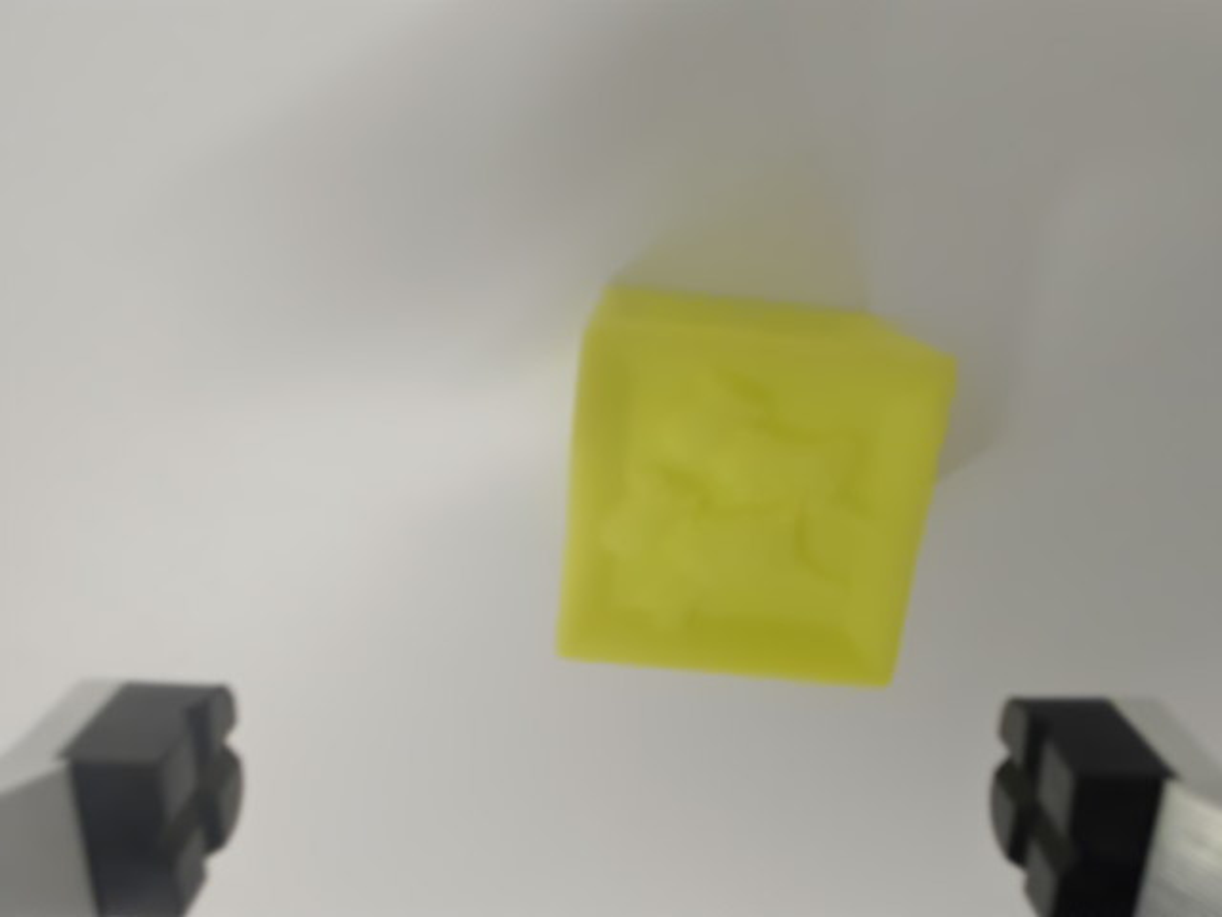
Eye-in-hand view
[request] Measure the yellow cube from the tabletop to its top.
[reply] 5.2 cm
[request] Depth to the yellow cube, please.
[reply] 16.1 cm
